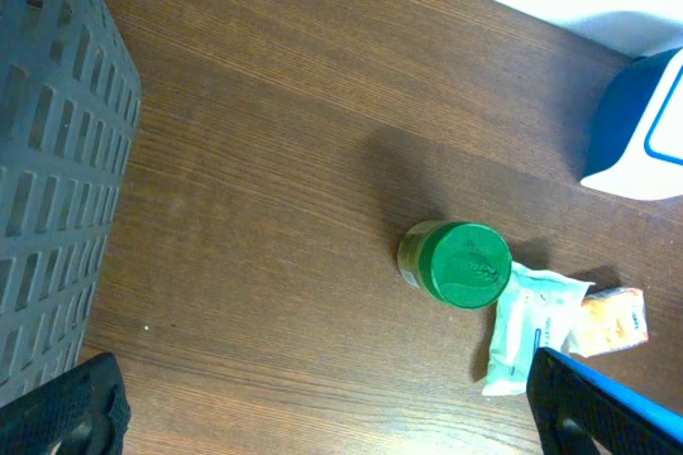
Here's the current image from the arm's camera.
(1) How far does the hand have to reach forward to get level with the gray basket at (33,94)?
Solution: Approximately 0.097m.
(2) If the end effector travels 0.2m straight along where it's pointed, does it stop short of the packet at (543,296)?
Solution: Yes.
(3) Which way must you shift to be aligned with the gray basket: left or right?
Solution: Left.
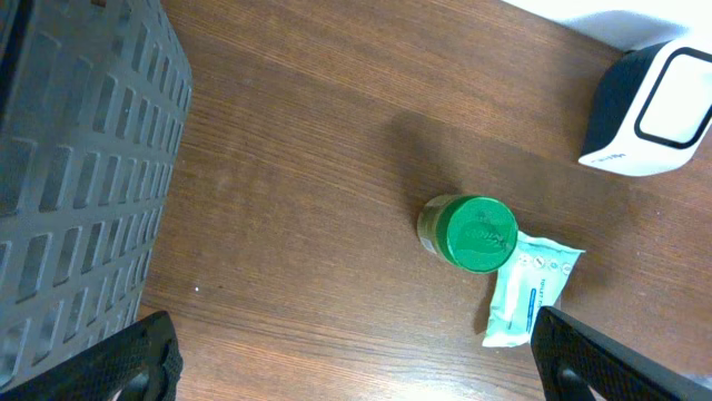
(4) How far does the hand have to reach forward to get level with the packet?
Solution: Approximately 0.239m.
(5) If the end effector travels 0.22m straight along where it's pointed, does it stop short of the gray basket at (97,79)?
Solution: No.
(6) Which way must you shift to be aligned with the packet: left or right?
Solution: Right.
